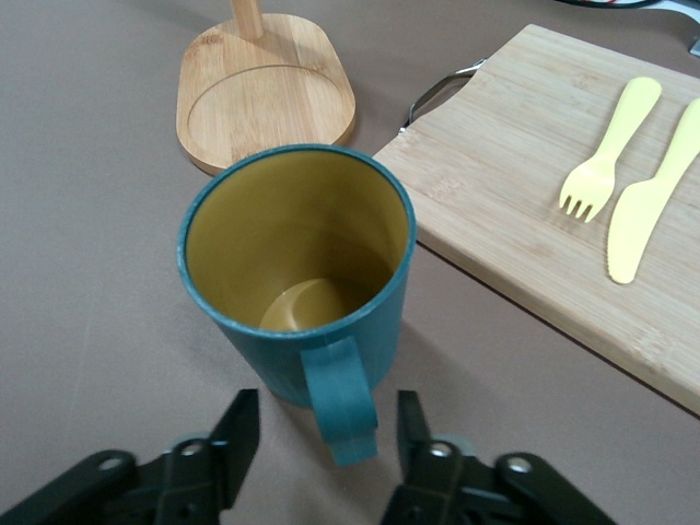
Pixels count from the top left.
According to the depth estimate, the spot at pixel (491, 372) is 21.1 cm from the camera.
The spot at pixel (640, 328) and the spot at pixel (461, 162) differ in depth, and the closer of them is the spot at pixel (640, 328).
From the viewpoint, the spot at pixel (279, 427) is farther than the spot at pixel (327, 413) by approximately 7.8 cm.
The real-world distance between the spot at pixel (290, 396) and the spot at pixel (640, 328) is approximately 17.0 cm.
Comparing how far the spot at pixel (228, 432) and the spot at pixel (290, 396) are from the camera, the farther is the spot at pixel (290, 396).
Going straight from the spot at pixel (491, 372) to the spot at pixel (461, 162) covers 13.5 cm.
